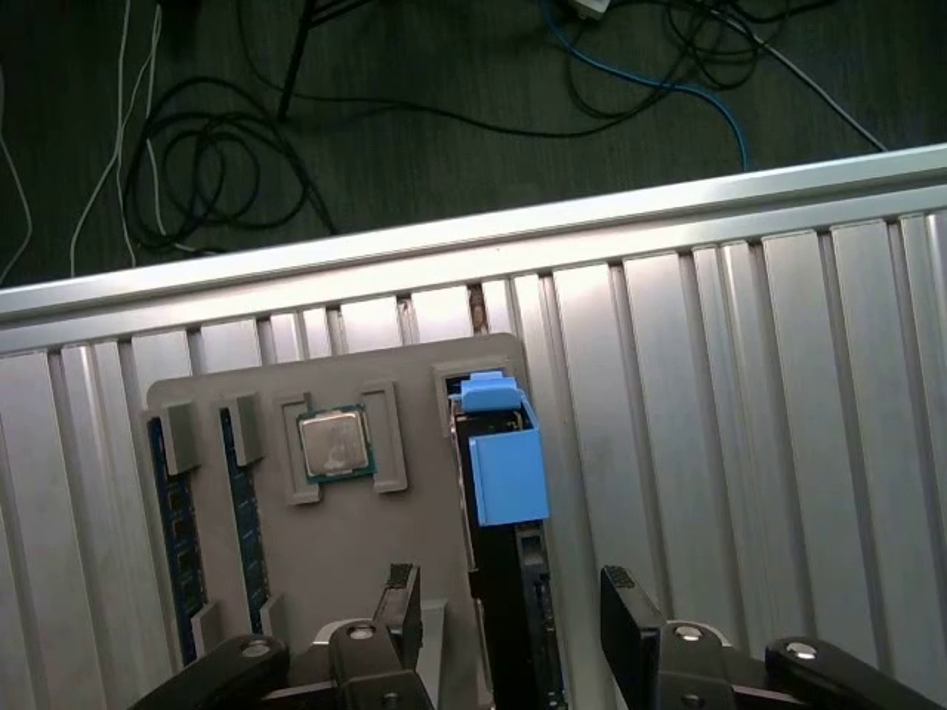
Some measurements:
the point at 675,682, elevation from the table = 238 millimetres
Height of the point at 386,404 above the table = 18 millimetres
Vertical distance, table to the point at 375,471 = 17 millimetres
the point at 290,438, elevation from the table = 16 millimetres
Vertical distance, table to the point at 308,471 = 19 millimetres
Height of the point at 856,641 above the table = 0 millimetres
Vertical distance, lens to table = 327 millimetres
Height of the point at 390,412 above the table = 19 millimetres
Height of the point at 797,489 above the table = 0 millimetres
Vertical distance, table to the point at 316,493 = 19 millimetres
